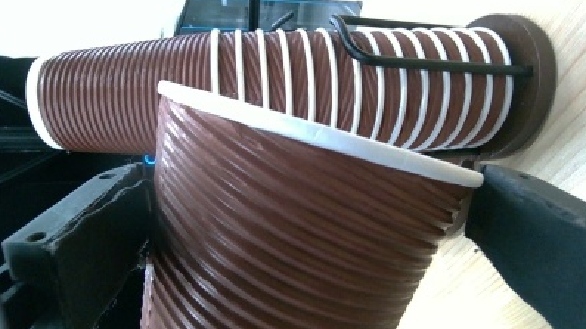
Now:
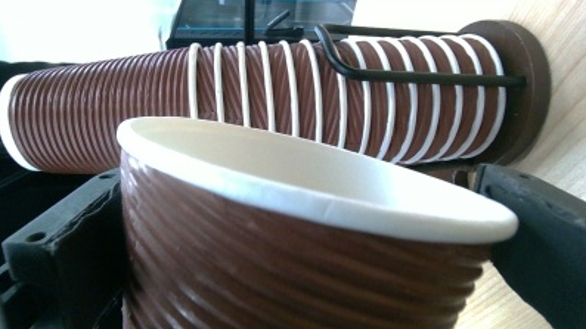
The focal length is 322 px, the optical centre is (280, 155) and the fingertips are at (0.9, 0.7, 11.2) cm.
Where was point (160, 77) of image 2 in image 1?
[183, 58]
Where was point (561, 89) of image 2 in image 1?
[567, 78]
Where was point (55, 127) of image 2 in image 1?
[81, 105]
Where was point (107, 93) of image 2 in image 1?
[132, 73]
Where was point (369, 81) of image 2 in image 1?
[383, 67]
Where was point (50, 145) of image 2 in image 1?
[76, 123]
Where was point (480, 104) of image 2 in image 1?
[488, 91]
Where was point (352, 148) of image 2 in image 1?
[364, 132]
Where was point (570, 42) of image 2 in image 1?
[576, 33]
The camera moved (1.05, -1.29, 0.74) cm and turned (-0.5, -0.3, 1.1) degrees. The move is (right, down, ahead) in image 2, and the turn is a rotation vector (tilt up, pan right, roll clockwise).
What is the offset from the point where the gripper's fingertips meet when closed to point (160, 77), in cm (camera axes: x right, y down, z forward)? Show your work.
Match in image 1: (183, 58)
Lens distortion: small
With the camera's turn undone = (183, 58) rotated by (0.5, 0.3, -1.1) degrees = (183, 57)
Parallax in x = 183 - 160 = 23 px
Pixels from centre = 183 - 280 = -97 px
Depth = (focal length * move right - pixels from centre * move ahead) / parallax = (322 * 1.05 - (-97) * 0.74) / 23 = (338.1 - (-71.78)) / 23 = 409.88 / 23 = 17.8 cm
Right of the camera = (x - centre x) * depth / focal length = (160 - 280) * 17.8 / 322 = -6.6 cm
Down from the camera = (y - centre y) * depth / focal length = (77 - 155) * 17.8 / 322 = -4.3 cm
From the fingertips = (right, down, depth) - fingertips = (-6.6, -4.3, 17.8) - (0.9, 0.7, 11.2) = (-7.5, -5.0, 6.6) cm
Between the fingers? no
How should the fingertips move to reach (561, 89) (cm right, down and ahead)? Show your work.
Match in image 1: (567, 78)
Lens distortion: small
With the camera's turn undone = (567, 78) rotated by (0.5, 0.3, -1.1) degrees = (569, 69)
Parallax in y = 69 - 89 = -20 px
Pixels from centre = 69 - 155 = -86 px
Depth = (focal length * move down - pixels from centre * move ahead) / parallax = (322 * (-1.29) - (-86) * 0.74) / (-20) = (-415.38 - (-63.64)) / (-20) = -351.74 / (-20) = 17.6 cm
Right of the camera ~ 15.5 cm
Down from the camera ~ -3.7 cm
From the fingertips = (right, down, depth) - fingertips = (15.5, -3.7, 17.6) - (0.9, 0.7, 11.2) = (14.6, -4.4, 6.4) cm
Between the fingers? no
